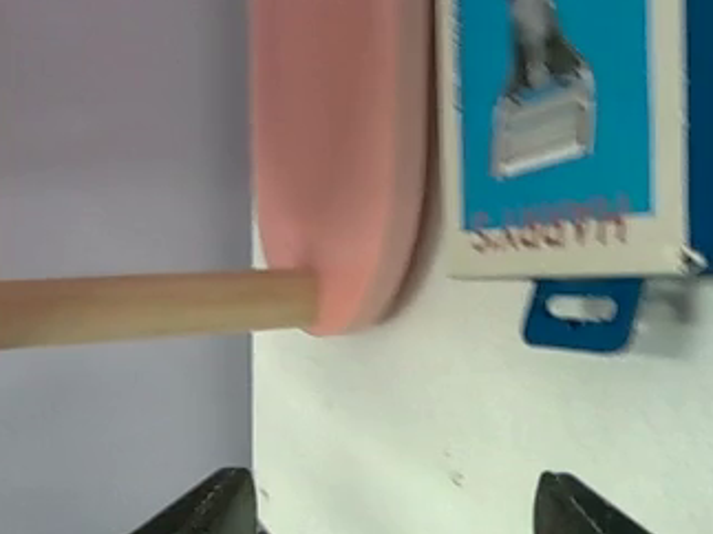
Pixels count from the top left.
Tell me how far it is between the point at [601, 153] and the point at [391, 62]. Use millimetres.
Straight line: 146 millimetres.

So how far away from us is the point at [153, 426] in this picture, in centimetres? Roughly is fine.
Depth: 65 centimetres.

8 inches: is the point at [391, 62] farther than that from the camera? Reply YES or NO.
YES

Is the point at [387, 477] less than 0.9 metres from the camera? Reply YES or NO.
YES

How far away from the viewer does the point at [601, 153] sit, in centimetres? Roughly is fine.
That's 23 centimetres.

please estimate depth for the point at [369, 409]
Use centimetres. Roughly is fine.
Maybe 45 centimetres.

